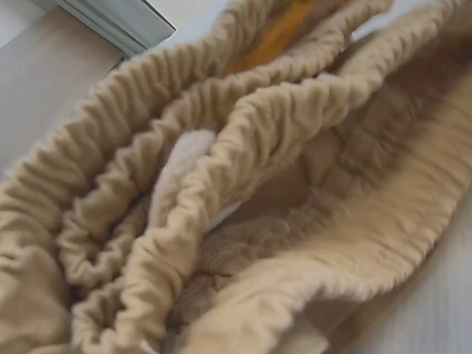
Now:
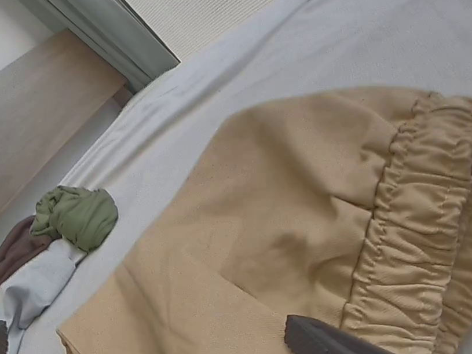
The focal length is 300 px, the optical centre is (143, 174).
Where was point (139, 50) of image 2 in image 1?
[134, 22]
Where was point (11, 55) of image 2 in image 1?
[3, 39]
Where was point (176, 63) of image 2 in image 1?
[172, 32]
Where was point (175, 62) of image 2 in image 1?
[171, 32]
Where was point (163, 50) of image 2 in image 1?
[159, 20]
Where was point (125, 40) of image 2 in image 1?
[118, 13]
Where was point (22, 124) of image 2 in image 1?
[19, 106]
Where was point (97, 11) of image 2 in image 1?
out of view
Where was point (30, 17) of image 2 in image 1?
out of view
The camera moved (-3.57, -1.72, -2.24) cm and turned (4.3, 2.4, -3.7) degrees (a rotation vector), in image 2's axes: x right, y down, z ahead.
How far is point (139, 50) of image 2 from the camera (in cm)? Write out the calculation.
Same point in image 1: (134, 22)
Lens distortion: too large to triangulate
Estimated depth ≈ 123.0 cm
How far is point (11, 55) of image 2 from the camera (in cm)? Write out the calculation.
Same point in image 1: (3, 39)
Lens distortion: too large to triangulate
Estimated depth ≈ 118.2 cm
